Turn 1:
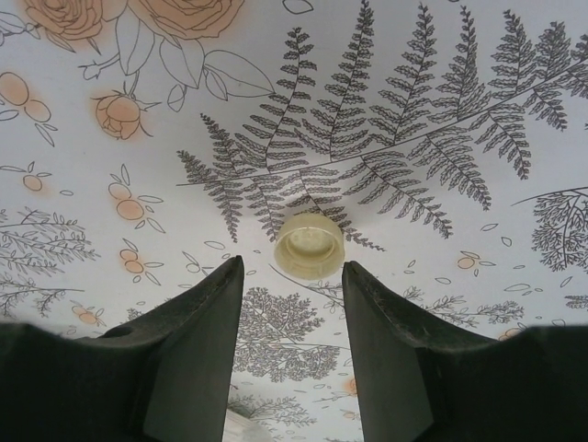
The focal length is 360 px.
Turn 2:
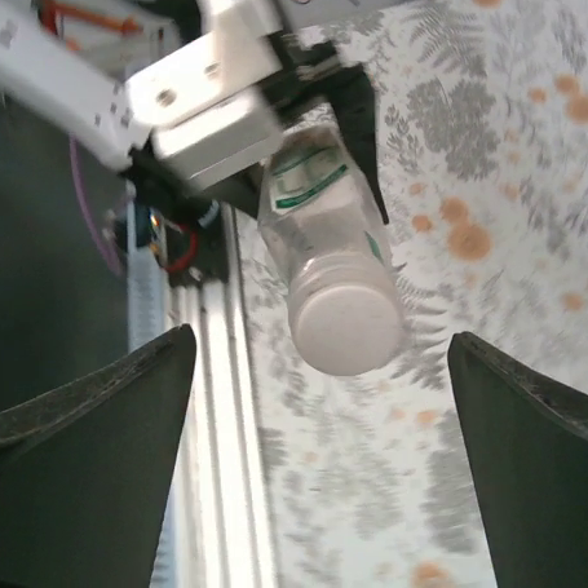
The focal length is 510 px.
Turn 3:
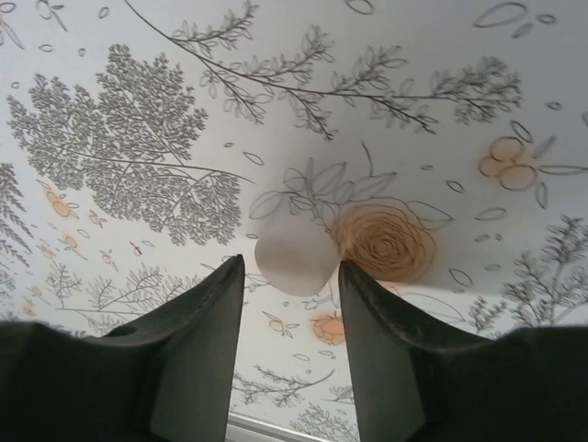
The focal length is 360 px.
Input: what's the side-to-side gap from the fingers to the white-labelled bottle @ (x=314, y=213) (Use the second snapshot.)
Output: Left by 0.004m
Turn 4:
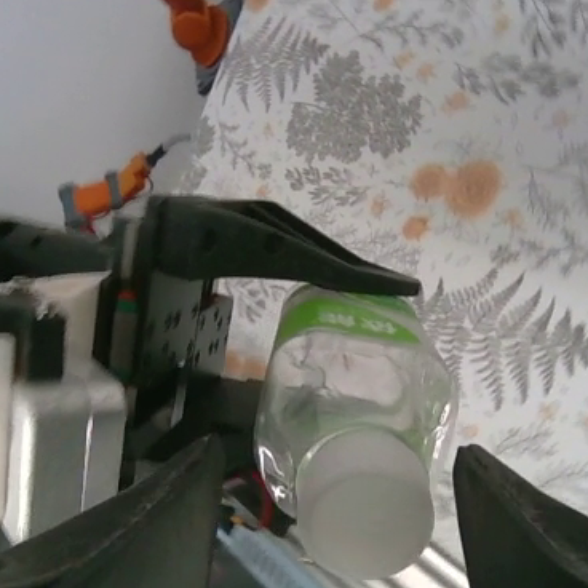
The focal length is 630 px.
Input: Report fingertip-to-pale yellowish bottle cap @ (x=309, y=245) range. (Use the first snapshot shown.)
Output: 0.019m
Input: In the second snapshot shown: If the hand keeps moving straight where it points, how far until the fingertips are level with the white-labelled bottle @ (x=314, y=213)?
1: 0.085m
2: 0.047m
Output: 1
